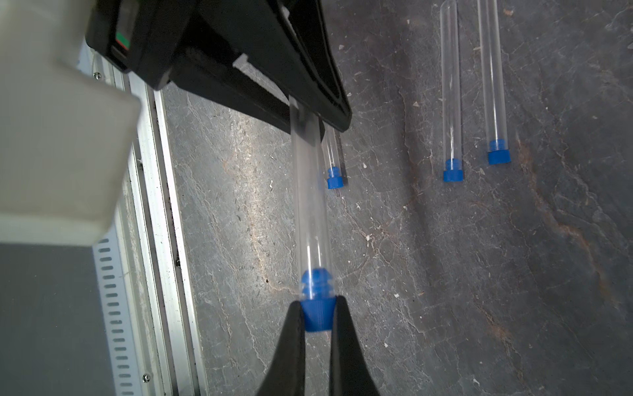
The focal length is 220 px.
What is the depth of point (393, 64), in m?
0.22
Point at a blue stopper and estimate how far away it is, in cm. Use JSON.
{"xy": [317, 307], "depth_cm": 8.3}
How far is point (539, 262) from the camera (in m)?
0.21
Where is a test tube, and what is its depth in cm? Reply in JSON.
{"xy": [489, 18], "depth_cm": 20.9}
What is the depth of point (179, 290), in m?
0.27
